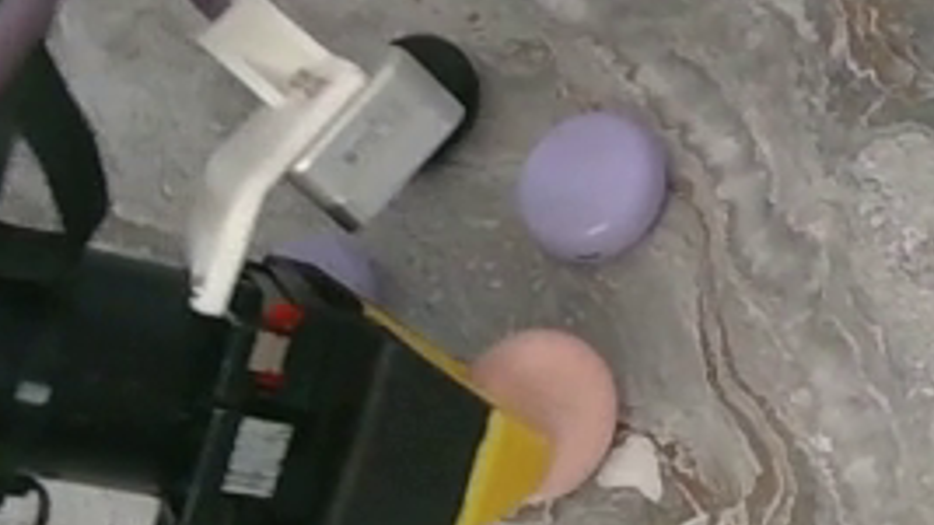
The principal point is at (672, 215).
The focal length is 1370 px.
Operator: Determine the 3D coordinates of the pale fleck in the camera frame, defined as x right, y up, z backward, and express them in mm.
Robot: -10, -74, -401
